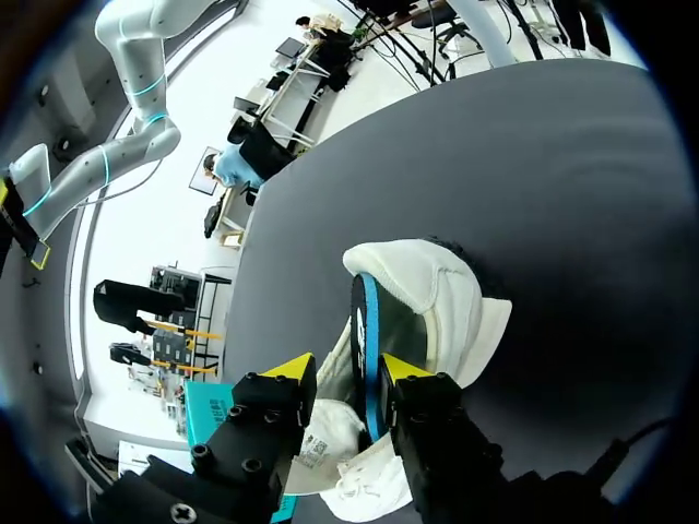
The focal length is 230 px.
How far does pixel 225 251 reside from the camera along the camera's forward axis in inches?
107.65

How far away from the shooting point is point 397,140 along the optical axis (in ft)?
0.942

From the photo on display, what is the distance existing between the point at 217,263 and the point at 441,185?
9.958ft

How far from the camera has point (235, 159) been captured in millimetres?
1763

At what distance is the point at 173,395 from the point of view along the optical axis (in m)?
2.185

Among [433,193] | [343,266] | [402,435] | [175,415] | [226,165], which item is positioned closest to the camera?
[402,435]

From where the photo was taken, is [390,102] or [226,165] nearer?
[390,102]

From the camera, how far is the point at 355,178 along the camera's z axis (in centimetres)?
33.9

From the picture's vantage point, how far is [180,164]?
2.135 meters

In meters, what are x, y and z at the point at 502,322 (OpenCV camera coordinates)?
(0.110, 0.039, 0.134)

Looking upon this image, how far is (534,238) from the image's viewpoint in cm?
13.5

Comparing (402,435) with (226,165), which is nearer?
(402,435)

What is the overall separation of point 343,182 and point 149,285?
2749 mm

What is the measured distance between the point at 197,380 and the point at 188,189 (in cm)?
261.9

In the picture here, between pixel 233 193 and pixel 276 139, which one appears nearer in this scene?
pixel 233 193

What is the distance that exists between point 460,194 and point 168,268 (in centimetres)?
271.4

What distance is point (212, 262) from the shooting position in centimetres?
261.4

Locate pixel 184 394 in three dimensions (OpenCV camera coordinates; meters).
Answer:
(-2.030, 1.576, 2.003)

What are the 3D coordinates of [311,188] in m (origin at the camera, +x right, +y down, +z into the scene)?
(-0.074, -0.164, 0.454)

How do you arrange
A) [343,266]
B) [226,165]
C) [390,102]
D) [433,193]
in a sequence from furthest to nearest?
1. [226,165]
2. [390,102]
3. [343,266]
4. [433,193]

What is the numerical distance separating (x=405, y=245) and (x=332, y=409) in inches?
4.64

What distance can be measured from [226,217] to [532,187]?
2.580 m

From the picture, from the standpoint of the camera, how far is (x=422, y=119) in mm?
258
